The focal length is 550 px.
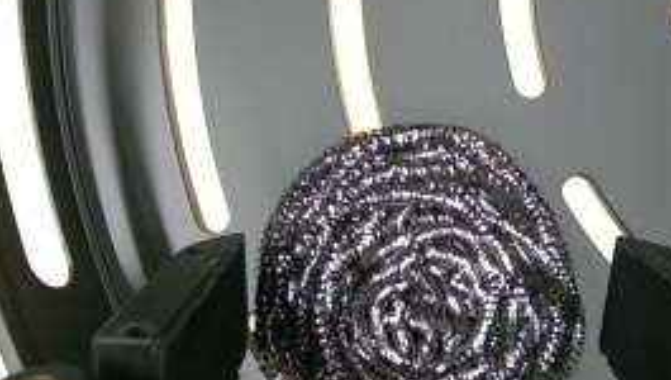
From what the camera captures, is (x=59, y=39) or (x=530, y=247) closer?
(x=530, y=247)

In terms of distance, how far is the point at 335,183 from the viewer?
0.097 metres

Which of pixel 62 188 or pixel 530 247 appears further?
pixel 62 188

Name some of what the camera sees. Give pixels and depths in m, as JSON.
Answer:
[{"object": "tray floor", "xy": [619, 39], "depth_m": 0.129}, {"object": "round steel-wool scourer", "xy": [419, 310], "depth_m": 0.091}]

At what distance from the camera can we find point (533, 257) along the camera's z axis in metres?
0.090

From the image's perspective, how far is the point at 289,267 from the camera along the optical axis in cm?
9.7

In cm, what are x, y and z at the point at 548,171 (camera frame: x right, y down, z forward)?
(5.1, -0.4, 12.8)

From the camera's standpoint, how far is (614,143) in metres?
0.128

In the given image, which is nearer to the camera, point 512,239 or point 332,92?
point 512,239

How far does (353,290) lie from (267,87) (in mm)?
62

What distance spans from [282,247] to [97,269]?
60 millimetres

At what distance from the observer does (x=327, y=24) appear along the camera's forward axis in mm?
135

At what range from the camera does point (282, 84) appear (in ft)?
0.443

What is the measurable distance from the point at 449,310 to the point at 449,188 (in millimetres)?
21

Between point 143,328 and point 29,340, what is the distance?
47 mm

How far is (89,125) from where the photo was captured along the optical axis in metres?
0.134

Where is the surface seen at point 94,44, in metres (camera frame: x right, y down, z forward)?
(-0.056, -0.034, 0.135)

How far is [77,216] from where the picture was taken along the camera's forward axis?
0.130 metres
